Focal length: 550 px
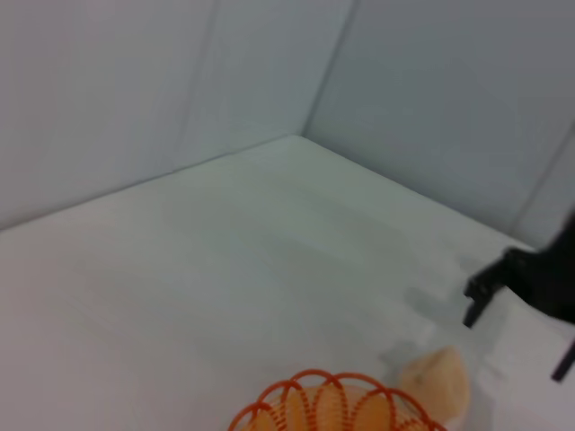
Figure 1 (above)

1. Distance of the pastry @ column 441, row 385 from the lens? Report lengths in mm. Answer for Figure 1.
The camera sees the pastry @ column 441, row 385 at a depth of 429 mm.
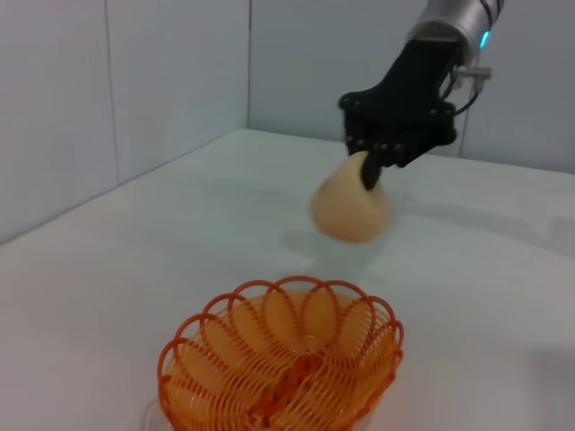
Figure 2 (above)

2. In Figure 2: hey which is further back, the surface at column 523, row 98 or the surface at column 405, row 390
Between the surface at column 523, row 98 and the surface at column 405, row 390, the greater distance from the camera belongs to the surface at column 523, row 98.
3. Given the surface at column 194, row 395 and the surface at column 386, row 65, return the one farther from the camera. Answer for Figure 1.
Given the surface at column 194, row 395 and the surface at column 386, row 65, the farther one from the lens is the surface at column 386, row 65.
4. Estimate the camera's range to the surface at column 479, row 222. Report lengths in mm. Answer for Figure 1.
The distance from the camera to the surface at column 479, row 222 is 902 mm.
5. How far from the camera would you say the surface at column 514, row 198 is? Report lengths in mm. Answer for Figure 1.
The z-distance from the camera to the surface at column 514, row 198 is 878 mm.
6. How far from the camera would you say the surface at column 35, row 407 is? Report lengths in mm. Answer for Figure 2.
Looking through the camera, the surface at column 35, row 407 is about 350 mm away.
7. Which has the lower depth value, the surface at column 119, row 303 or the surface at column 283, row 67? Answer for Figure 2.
Of the surface at column 119, row 303 and the surface at column 283, row 67, the one in front from the camera's view is the surface at column 119, row 303.
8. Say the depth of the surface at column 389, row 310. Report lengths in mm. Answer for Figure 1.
The depth of the surface at column 389, row 310 is 566 mm.
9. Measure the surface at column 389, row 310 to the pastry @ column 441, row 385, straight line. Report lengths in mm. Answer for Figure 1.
Taking depth into account, the surface at column 389, row 310 and the pastry @ column 441, row 385 are 142 mm apart.
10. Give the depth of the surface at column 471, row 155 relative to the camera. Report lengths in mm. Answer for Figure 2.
Looking through the camera, the surface at column 471, row 155 is about 938 mm away.
